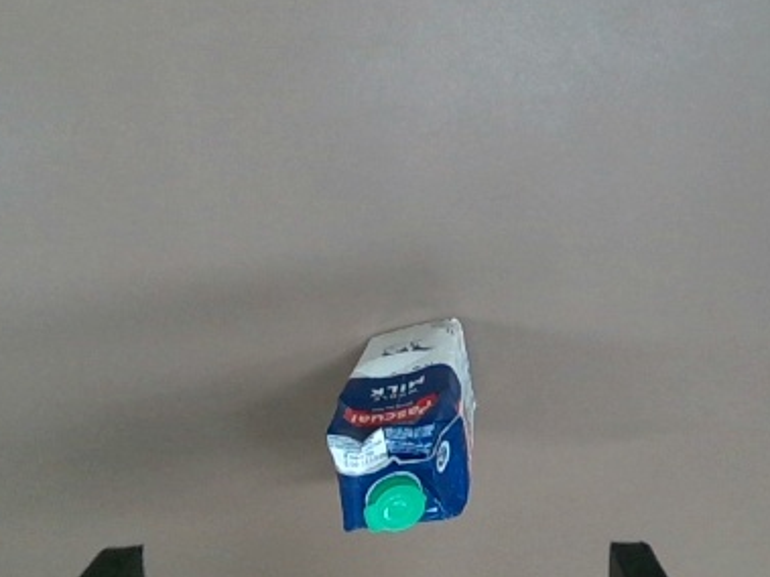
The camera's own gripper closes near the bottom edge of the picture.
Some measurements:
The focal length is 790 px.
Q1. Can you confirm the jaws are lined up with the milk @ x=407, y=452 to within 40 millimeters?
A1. nope

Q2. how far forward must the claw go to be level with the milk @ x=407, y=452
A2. about 26.0 centimeters

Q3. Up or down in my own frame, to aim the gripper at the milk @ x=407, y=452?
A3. down

